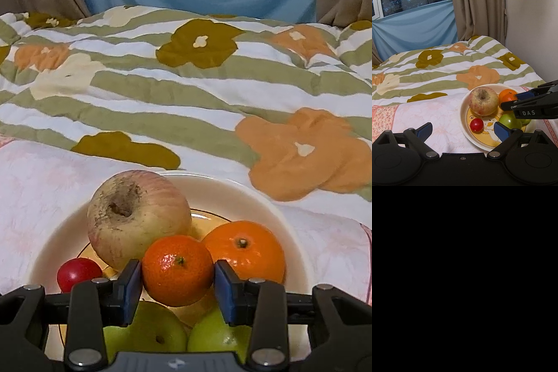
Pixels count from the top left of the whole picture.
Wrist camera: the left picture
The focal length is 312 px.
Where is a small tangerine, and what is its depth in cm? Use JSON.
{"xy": [177, 270], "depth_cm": 13.0}
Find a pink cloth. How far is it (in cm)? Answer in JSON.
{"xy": [4, 195], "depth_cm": 31.4}
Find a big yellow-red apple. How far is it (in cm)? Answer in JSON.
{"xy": [140, 224], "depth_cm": 18.7}
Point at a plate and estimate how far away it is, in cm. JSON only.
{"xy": [254, 195], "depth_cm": 22.8}
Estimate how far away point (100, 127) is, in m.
0.71
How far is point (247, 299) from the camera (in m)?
0.10
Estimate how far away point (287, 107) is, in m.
0.62
